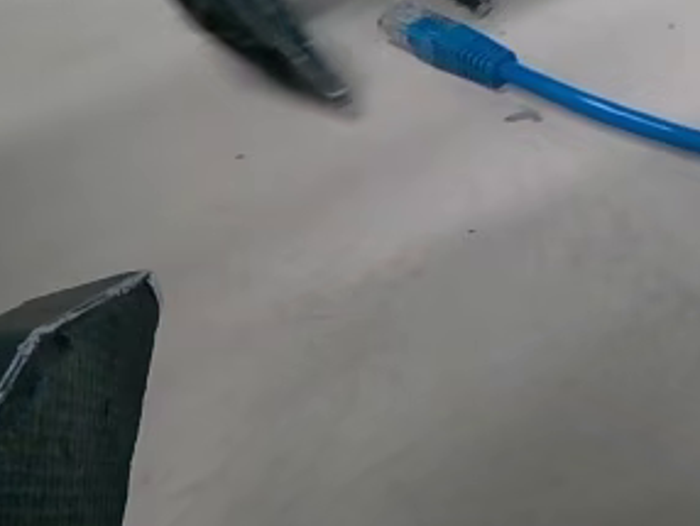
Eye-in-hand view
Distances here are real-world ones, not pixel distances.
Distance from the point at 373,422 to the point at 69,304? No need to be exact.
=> About 9 centimeters apart.
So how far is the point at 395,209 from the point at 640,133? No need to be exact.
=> They're about 5 centimeters apart.
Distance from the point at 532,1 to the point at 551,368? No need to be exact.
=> It's about 12 centimeters.
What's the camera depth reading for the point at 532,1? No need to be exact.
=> Approximately 24 centimeters.
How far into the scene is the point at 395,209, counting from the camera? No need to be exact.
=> Roughly 20 centimeters from the viewpoint.
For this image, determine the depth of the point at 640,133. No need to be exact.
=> I'd estimate 20 centimeters.
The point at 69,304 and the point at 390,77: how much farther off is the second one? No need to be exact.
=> 14 centimeters.
